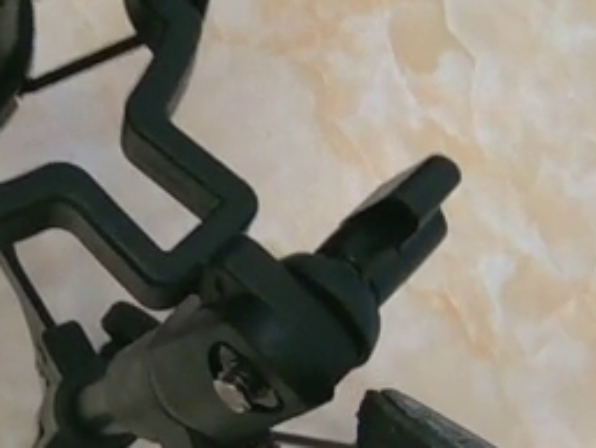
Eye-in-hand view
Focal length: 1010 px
(1) What margin of depth does pixel 532,168 have over pixel 70,340?
Solution: 5.6 in.
(2) Work out how far pixel 286,200 is from the camera's viewpoint.
Solution: 13.5 in.
(3) dist pixel 68,263 to pixel 189,435?
Solution: 6.8 in.
(4) I need to know which of pixel 339,29 and pixel 189,435 is farther from the camera.
Solution: Pixel 339,29.
(5) Distance of pixel 532,168 relative to pixel 70,340?
Solution: 8.0 in.
(6) what's the real distance pixel 286,200 to pixel 45,12
Solution: 4.0 in.
(7) I'd like the distance from the camera to pixel 45,12.
Solution: 12.9 in.
